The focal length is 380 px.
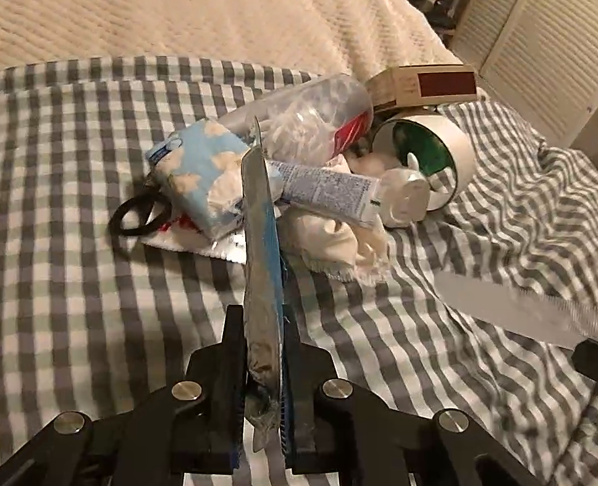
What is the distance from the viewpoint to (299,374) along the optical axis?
83mm

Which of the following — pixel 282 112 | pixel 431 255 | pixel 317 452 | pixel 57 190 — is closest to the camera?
pixel 317 452

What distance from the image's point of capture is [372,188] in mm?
211

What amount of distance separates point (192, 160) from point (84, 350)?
4.53 inches

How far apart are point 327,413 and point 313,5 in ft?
1.47

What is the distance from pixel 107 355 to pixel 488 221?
0.30 m

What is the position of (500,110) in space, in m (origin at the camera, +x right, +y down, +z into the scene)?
(0.247, -0.152, 0.392)

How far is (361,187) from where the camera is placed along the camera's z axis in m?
0.21

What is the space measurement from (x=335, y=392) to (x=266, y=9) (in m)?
0.39

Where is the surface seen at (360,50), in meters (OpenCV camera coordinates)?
(0.074, -0.215, 0.387)

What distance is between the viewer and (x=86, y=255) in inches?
7.16

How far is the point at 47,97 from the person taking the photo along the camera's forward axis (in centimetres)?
22.4

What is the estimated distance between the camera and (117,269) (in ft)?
0.60

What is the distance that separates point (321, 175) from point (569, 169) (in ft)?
1.05

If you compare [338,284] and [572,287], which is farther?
[572,287]

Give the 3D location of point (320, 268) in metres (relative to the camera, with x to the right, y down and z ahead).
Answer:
(0.012, 0.014, 0.206)

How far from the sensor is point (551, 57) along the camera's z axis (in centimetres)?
158.9

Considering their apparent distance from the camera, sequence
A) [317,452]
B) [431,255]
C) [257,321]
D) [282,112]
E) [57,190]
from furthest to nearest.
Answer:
[431,255]
[282,112]
[57,190]
[257,321]
[317,452]

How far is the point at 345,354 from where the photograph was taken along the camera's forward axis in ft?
0.65

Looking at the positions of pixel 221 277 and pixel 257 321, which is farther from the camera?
pixel 221 277

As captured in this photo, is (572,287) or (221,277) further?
(572,287)

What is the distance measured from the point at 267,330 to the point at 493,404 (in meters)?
0.18

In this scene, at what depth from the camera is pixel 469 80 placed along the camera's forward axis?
0.25m
